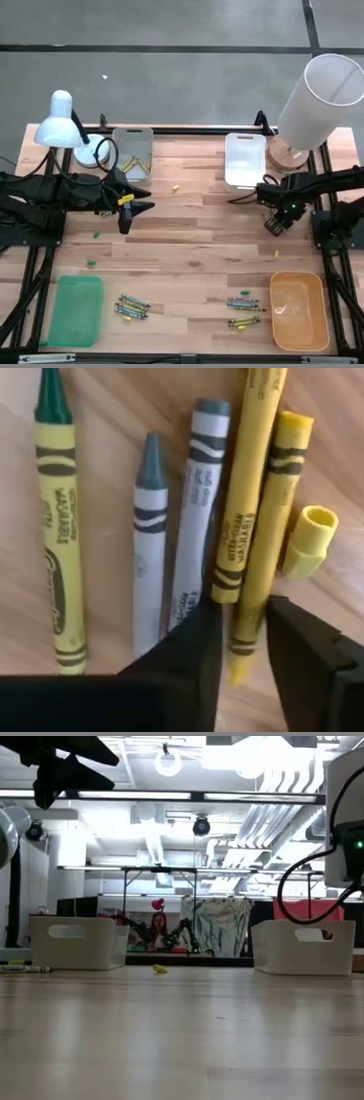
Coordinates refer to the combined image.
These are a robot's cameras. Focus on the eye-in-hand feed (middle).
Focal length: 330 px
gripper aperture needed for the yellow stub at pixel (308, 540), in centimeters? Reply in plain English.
The yellow stub at pixel (308, 540) has a width of 1.1 centimeters.
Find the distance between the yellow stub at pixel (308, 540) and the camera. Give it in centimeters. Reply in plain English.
The estimated depth of the yellow stub at pixel (308, 540) from the camera is 8.9 centimeters.
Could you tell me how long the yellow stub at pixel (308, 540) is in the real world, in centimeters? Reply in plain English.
Judging from the image, the yellow stub at pixel (308, 540) is about 2.2 centimeters long.
